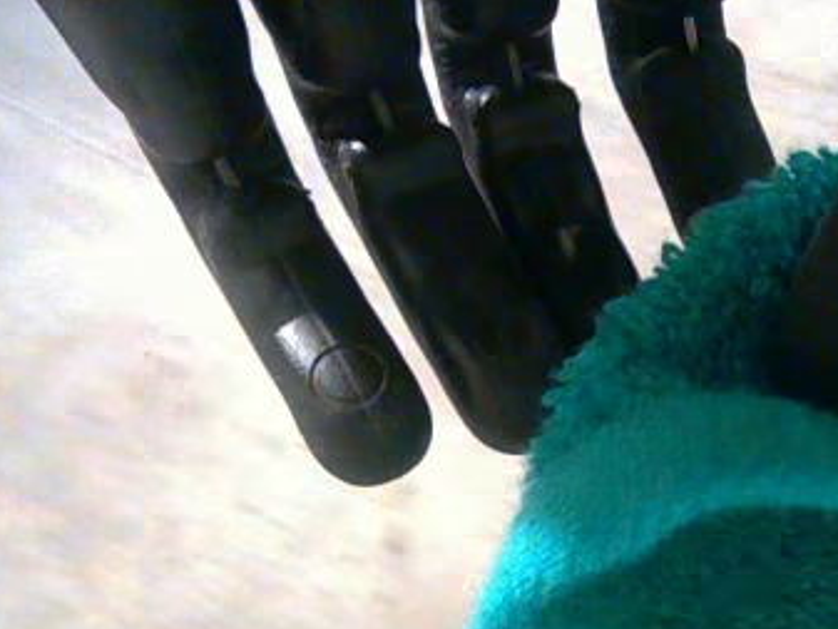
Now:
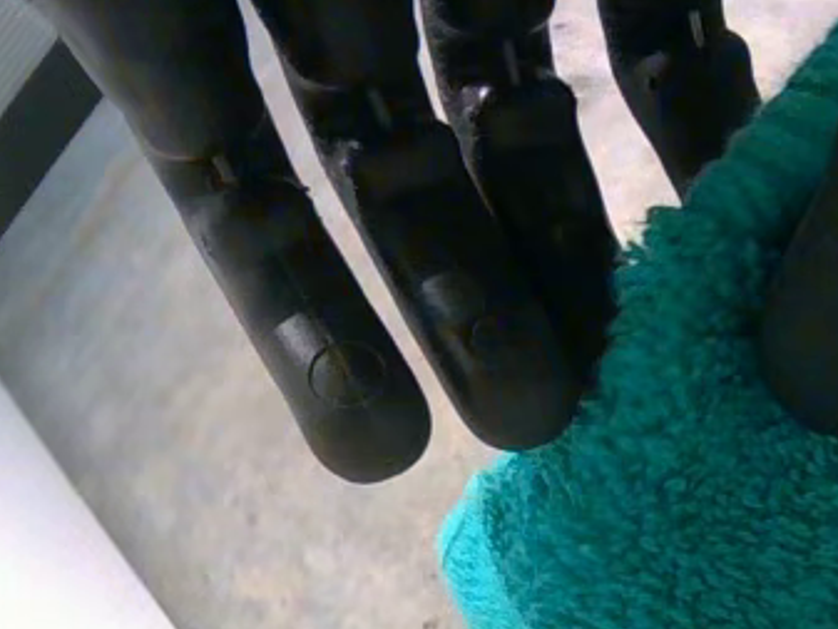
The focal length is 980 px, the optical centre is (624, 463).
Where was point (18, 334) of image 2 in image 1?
out of view
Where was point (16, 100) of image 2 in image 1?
out of view
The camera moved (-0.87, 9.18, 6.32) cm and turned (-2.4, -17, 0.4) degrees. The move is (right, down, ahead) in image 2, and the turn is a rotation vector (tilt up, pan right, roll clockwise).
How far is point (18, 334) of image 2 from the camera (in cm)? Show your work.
Same point in image 1: out of view, so can't triangulate
Estimated depth ~ 103.3 cm
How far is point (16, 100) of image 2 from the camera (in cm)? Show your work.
Same point in image 1: out of view, so can't triangulate
Estimated depth ~ 104.0 cm
